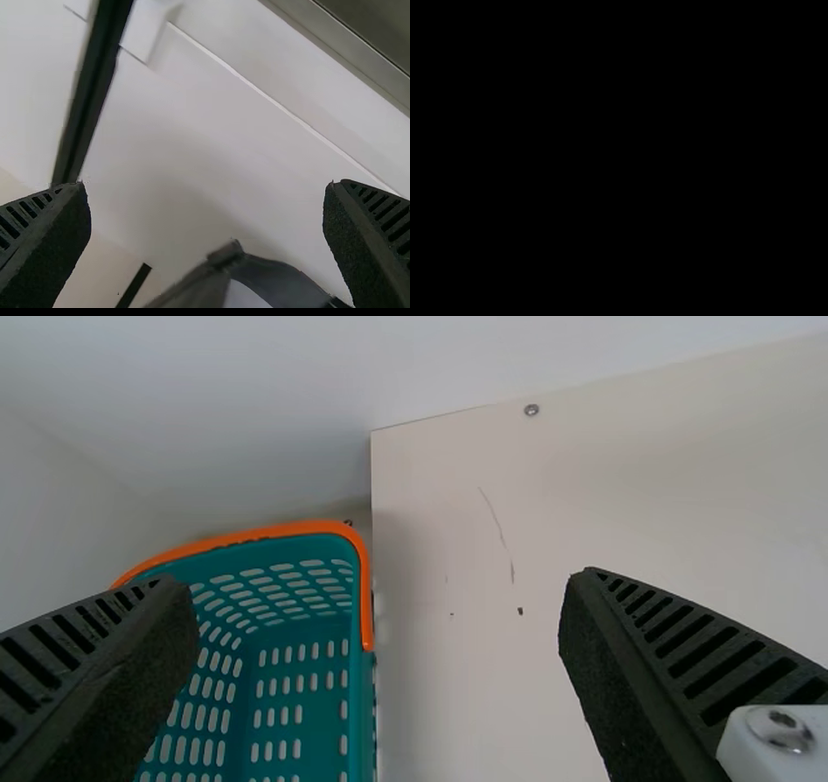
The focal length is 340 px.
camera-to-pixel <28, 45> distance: 42 cm
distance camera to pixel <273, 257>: 46 cm
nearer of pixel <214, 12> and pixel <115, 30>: pixel <115, 30>
